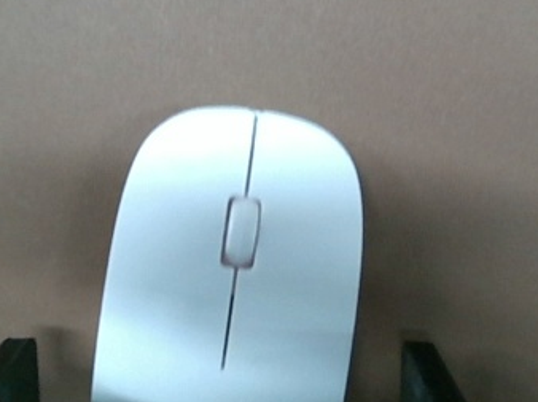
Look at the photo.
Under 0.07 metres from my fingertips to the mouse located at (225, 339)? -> Yes
